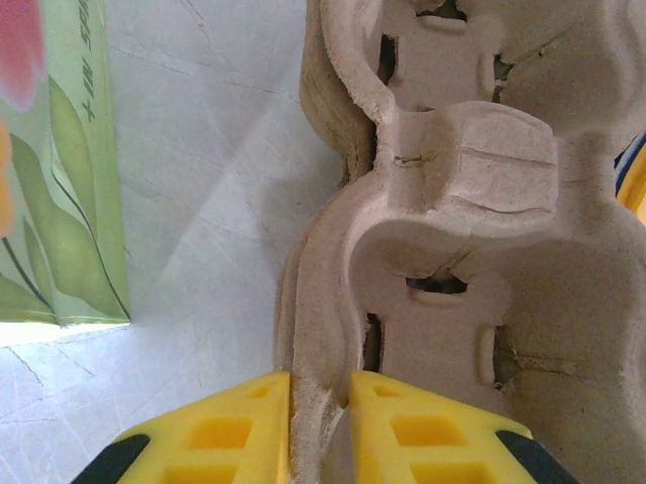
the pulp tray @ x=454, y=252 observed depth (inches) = 4.9
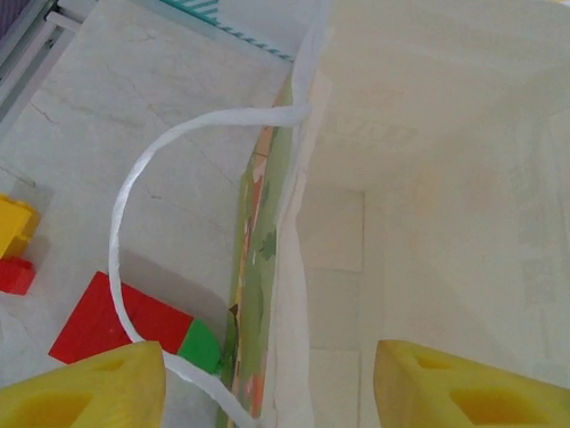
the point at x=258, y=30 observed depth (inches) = 16.2
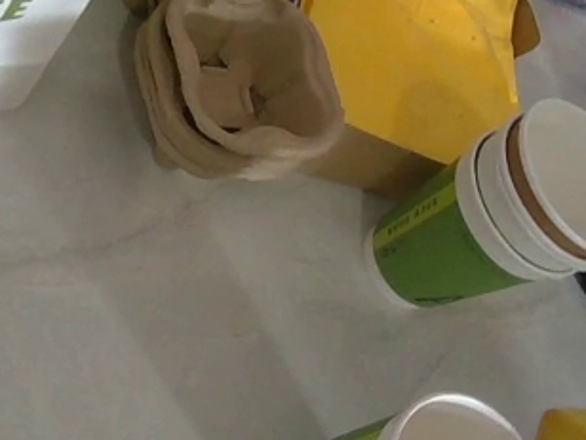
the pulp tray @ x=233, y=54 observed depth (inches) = 17.4
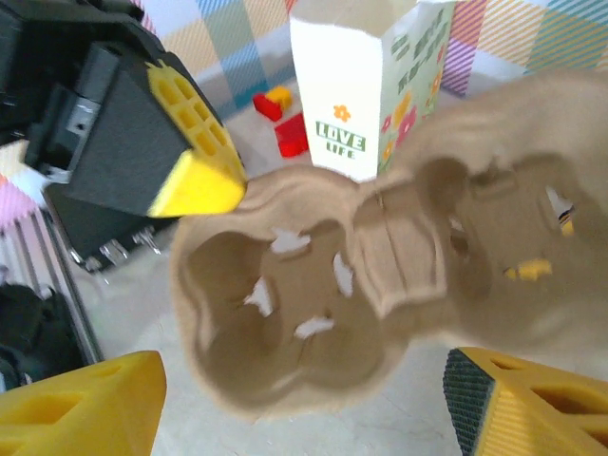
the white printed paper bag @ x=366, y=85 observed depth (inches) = 15.8
